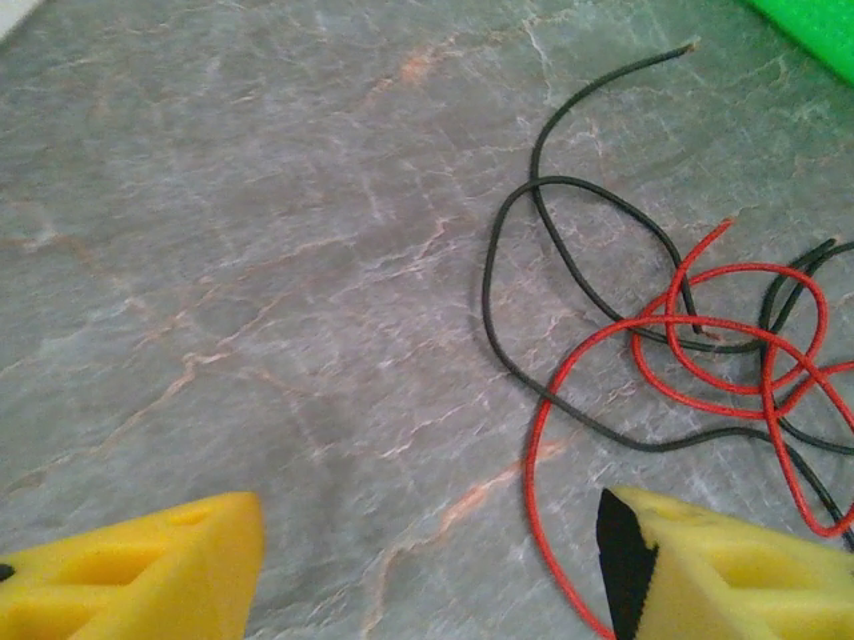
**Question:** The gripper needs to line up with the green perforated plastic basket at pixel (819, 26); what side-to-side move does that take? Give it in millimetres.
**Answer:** Right: 191 mm

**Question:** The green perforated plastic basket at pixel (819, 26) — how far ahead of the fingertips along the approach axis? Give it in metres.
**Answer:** Around 0.227 m

